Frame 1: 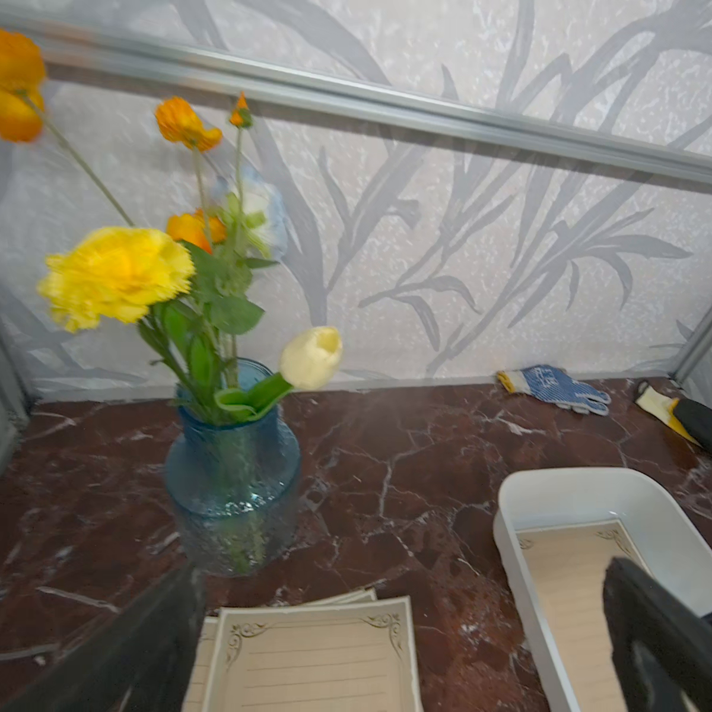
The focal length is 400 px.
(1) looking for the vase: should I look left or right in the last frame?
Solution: left
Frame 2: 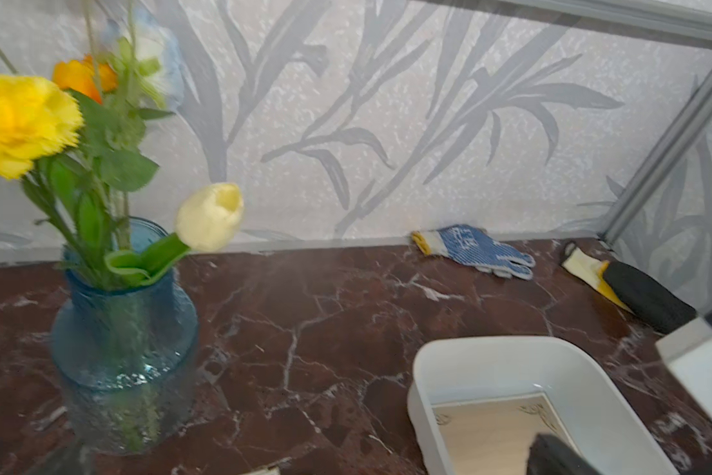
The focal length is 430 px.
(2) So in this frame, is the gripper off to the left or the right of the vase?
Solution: right
